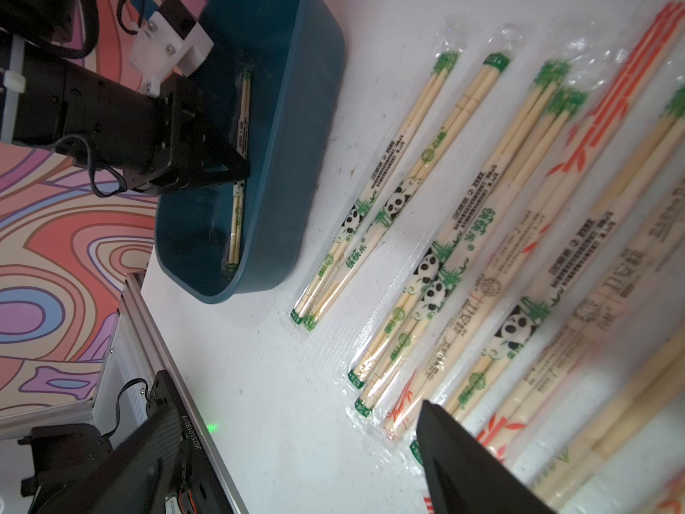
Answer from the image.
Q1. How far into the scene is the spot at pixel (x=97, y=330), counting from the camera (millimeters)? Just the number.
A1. 459

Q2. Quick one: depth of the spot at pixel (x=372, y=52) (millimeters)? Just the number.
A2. 228

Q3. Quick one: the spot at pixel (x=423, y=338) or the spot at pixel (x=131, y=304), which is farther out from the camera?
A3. spot at pixel (x=131, y=304)

